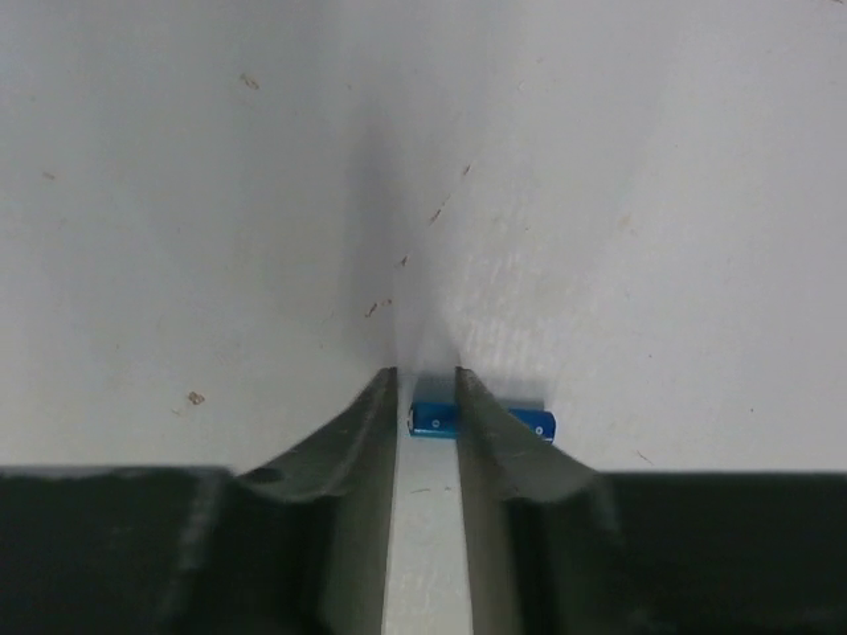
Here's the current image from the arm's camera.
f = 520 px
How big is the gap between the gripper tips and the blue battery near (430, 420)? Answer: 12 millimeters.
